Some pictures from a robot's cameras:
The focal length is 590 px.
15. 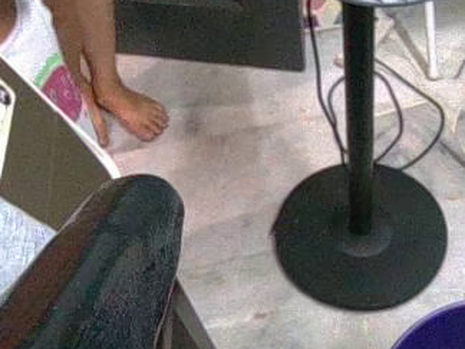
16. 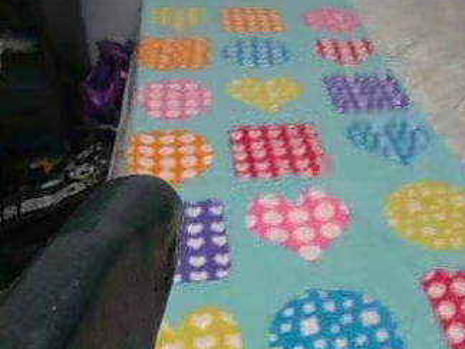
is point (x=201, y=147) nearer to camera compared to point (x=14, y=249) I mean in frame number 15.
No
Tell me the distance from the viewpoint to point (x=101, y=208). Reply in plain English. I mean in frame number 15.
By my estimate, point (x=101, y=208) is 3.4 in from the camera.
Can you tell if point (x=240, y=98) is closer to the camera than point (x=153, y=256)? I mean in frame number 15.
No
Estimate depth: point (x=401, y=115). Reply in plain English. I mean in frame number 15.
The camera's distance to point (x=401, y=115) comes out to 44.8 in.
